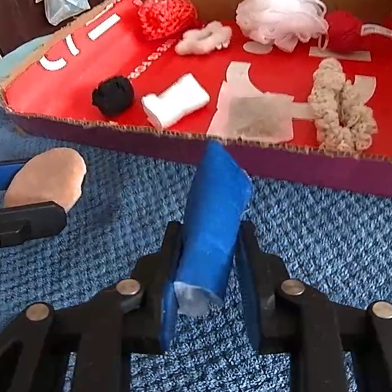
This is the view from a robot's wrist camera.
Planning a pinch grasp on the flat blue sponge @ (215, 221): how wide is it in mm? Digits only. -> 20
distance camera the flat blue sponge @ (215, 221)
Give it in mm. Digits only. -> 101
